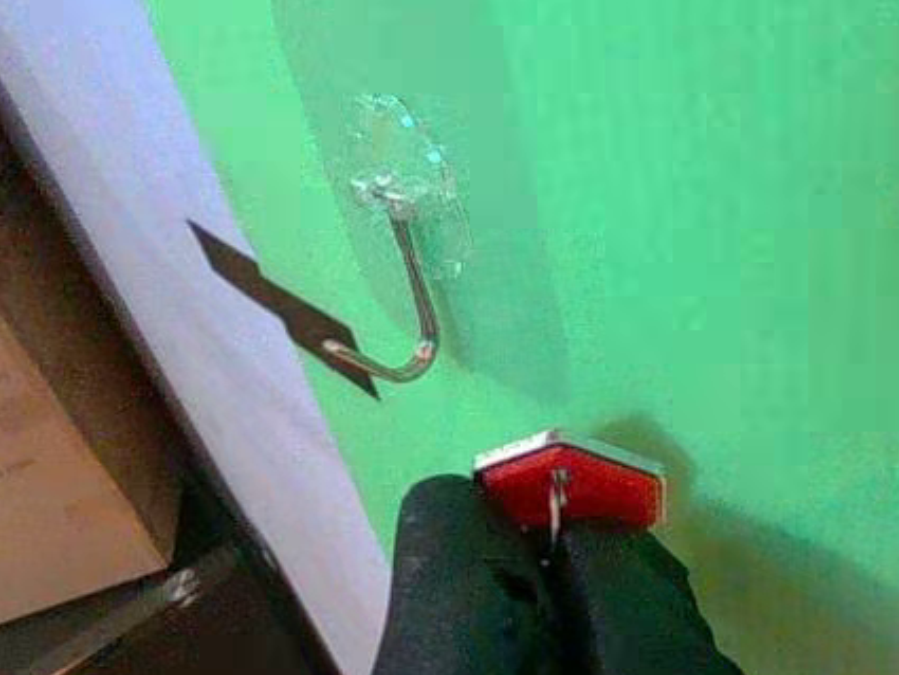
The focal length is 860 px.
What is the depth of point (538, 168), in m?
0.092
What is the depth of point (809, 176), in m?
0.066
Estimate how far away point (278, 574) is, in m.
0.591
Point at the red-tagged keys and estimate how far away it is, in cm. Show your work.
Position in the image: (570, 485)
Edge pixels: (481, 482), (663, 482)
Apparent size = 663 - 481 = 182 px
True size ≈ 2.1 cm
Depth = focal length · true size / apparent size = 860 · 2.1 / 182 = 9.9 cm
